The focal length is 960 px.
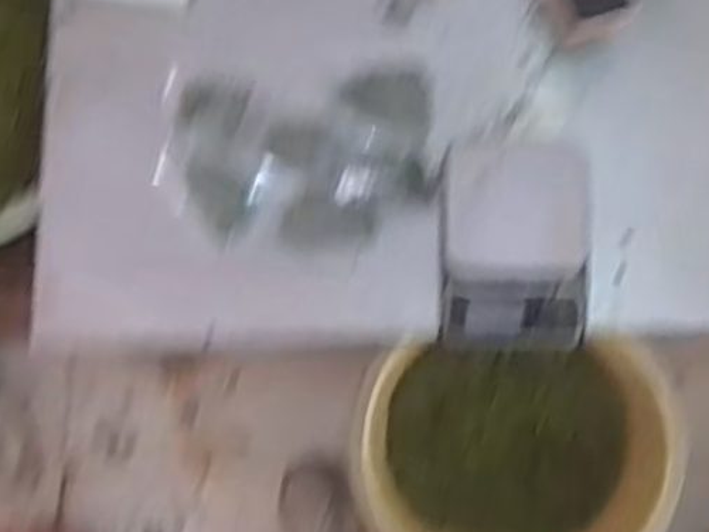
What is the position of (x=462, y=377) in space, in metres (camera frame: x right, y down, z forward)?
(0.132, 0.136, 1.166)

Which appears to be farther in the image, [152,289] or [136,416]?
[136,416]

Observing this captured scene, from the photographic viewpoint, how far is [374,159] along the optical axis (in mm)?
1074

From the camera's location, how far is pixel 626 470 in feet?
3.818

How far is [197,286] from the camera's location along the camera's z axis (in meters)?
1.072

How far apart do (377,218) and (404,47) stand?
0.205m

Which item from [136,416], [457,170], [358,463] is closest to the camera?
[457,170]

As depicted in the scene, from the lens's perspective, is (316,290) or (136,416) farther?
(136,416)

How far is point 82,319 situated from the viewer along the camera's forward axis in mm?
1067

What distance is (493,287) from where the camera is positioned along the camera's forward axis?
1.009 meters

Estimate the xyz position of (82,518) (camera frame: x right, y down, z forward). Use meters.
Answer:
(-0.417, 0.389, 1.512)

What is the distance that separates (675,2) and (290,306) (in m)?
0.552

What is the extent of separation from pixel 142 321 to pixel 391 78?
38.7 cm

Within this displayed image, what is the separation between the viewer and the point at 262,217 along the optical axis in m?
1.080

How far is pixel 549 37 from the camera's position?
3.590 ft

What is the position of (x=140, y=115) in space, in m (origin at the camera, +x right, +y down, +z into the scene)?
(-0.239, -0.170, 1.104)

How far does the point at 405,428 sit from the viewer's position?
1177 millimetres

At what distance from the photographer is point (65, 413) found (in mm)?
1567

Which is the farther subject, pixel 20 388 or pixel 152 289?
pixel 20 388

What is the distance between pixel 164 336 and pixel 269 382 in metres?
0.491

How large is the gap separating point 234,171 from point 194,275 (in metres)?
0.123

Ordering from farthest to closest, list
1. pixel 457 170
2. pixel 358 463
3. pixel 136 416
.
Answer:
pixel 136 416
pixel 358 463
pixel 457 170

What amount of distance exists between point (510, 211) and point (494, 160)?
2.21 inches
